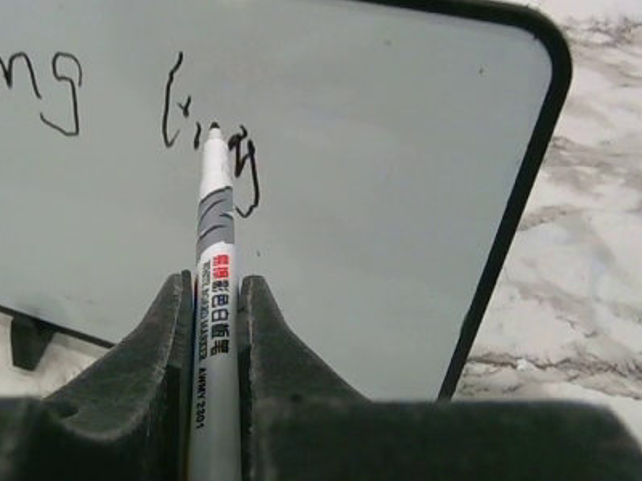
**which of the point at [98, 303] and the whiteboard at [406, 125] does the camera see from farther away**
The point at [98, 303].

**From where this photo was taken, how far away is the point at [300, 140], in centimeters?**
22.3cm.

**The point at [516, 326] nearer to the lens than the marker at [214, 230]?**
No.

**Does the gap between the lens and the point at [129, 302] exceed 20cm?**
Yes.

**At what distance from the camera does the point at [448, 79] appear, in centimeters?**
19.7cm.

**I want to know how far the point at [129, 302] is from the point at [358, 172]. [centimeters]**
14.3cm.

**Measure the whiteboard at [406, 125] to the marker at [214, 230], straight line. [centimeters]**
8.6cm.

